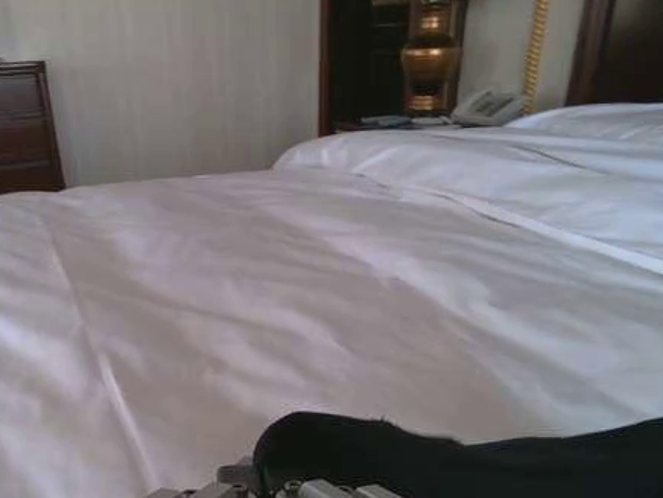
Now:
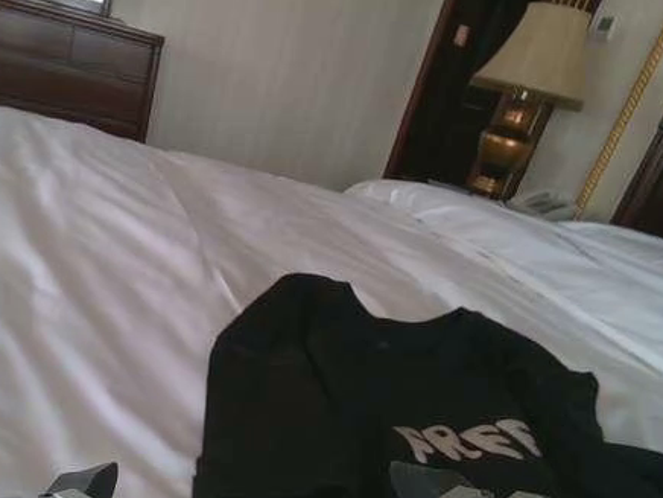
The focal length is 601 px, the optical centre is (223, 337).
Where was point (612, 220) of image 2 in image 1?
[566, 100]
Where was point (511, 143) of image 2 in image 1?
[436, 52]
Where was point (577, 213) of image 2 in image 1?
[527, 104]
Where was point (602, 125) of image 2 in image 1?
[525, 1]
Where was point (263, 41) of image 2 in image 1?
[151, 30]
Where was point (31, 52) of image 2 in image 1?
out of view
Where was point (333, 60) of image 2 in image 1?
[228, 25]
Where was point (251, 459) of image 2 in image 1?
out of view
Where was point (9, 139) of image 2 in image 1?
out of view
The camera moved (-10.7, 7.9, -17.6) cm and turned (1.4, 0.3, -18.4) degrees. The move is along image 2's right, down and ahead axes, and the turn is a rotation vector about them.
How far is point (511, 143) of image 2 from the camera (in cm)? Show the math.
Match in image 1: (436, 52)
Lens distortion: small
Without the rotation = (436, 52) rotated by (-1.4, -0.3, 18.4) degrees = (506, 150)
Shift in y = 150 - 143 = 7 px, too small to triangulate
Depth ≈ 237.7 cm
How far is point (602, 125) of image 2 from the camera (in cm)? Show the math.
Match in image 1: (525, 1)
Lens distortion: small
Without the rotation = (525, 1) rotated by (-1.4, -0.3, 18.4) degrees = (605, 130)
Shift in y = 130 - 125 = 5 px, too small to triangulate
Depth ≈ 227.2 cm
